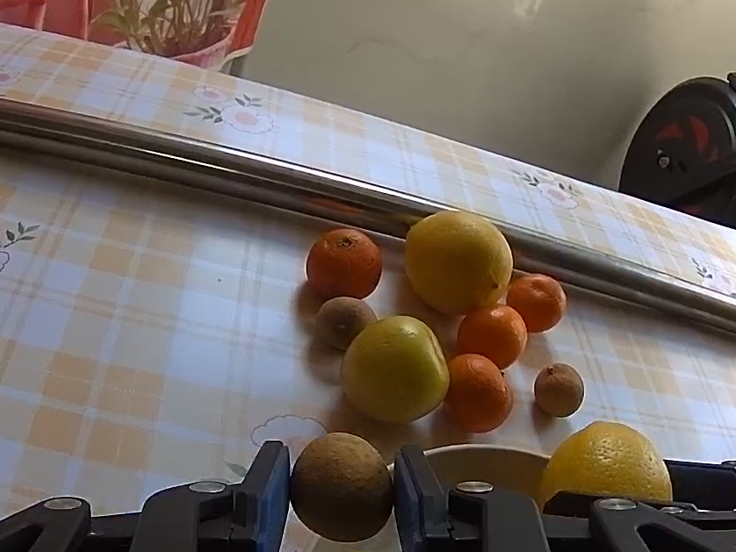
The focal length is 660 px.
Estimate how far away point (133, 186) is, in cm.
35.9
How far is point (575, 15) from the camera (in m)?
1.377
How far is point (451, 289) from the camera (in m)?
0.341
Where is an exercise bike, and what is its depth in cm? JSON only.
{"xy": [712, 151], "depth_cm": 119.2}
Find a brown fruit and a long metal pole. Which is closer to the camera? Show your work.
Brown fruit: pixel (342, 483), depth ≈ 13.3 cm
Long metal pole: pixel (0, 123), depth ≈ 33.3 cm
Comparison: 13.3 < 33.3
Answer: brown fruit
